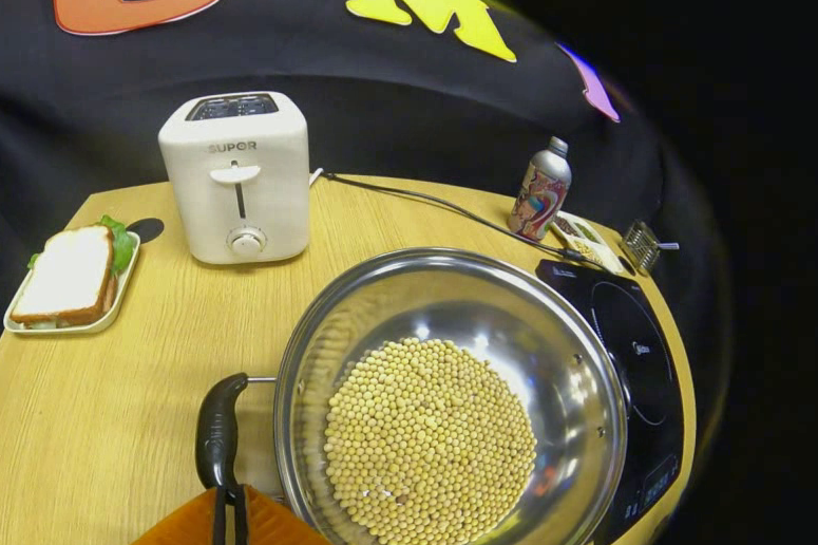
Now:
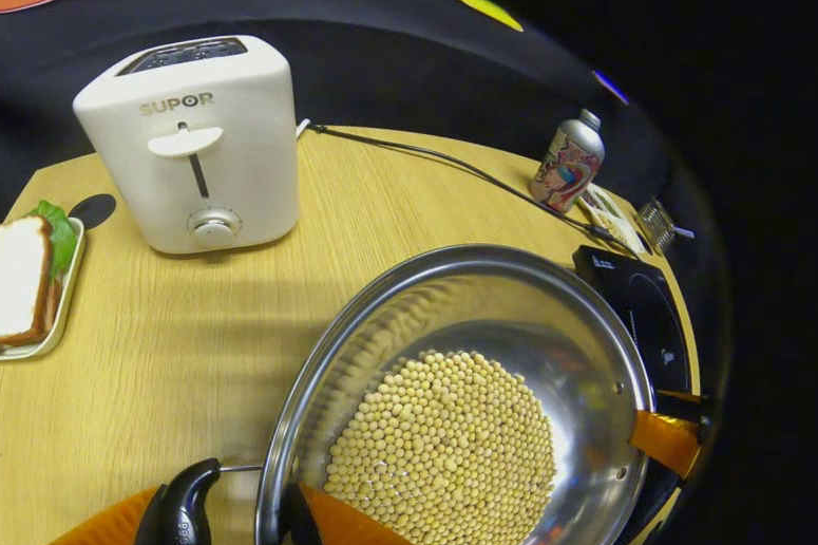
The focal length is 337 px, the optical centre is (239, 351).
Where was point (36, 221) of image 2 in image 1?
[102, 229]
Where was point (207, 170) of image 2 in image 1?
[246, 197]
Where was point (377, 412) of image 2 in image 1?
[366, 378]
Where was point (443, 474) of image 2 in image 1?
[426, 431]
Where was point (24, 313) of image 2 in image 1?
[89, 295]
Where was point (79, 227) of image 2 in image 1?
[136, 239]
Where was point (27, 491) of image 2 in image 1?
[60, 443]
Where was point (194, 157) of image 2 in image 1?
[239, 186]
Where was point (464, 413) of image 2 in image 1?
[440, 384]
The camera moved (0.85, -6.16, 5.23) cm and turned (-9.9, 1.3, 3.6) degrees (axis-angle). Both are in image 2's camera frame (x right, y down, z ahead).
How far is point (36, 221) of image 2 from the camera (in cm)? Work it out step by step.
In image 1: (102, 229)
Lens distortion: too large to triangulate
Estimated depth: about 22.6 cm
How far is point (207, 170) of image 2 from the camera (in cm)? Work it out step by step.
In image 1: (246, 197)
Lens distortion: too large to triangulate
Estimated depth: about 16.0 cm
